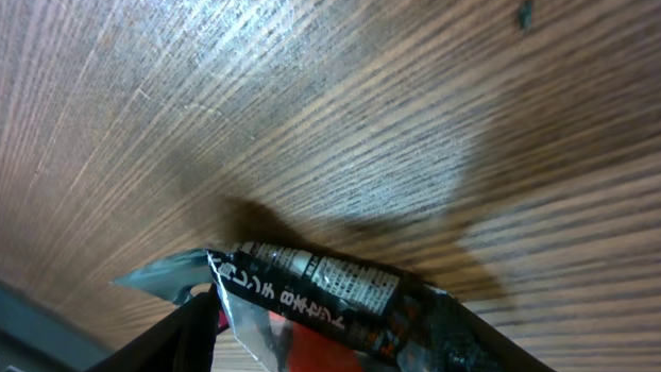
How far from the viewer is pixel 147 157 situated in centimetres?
12.0

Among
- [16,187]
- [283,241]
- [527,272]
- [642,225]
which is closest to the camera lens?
[642,225]

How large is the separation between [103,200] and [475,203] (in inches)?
5.92

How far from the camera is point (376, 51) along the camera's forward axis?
73 mm

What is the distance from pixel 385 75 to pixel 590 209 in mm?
59

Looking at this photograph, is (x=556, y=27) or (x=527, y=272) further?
(x=527, y=272)

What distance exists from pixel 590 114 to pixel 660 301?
6.6cm

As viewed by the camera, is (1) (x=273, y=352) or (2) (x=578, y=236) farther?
(1) (x=273, y=352)

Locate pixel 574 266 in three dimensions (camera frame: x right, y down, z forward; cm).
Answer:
(6.8, 2.2, 9.7)

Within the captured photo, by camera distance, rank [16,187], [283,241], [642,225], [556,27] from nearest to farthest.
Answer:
1. [556,27]
2. [642,225]
3. [283,241]
4. [16,187]

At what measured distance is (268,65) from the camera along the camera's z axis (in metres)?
0.083

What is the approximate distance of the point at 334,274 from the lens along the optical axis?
4.72 inches

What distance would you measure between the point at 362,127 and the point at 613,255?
0.073m

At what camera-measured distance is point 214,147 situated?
0.351ft

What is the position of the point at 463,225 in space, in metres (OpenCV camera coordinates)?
(0.038, 0.011, 0.098)

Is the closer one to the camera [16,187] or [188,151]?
[188,151]

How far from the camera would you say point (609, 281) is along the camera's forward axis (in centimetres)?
9.6

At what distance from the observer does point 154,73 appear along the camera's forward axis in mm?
95

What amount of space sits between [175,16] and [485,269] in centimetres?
11.1

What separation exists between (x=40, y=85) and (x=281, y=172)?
0.087 m

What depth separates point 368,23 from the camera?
70 millimetres

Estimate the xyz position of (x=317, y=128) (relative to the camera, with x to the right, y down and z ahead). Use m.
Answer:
(-0.004, -0.015, 0.091)

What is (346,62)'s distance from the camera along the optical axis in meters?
0.077
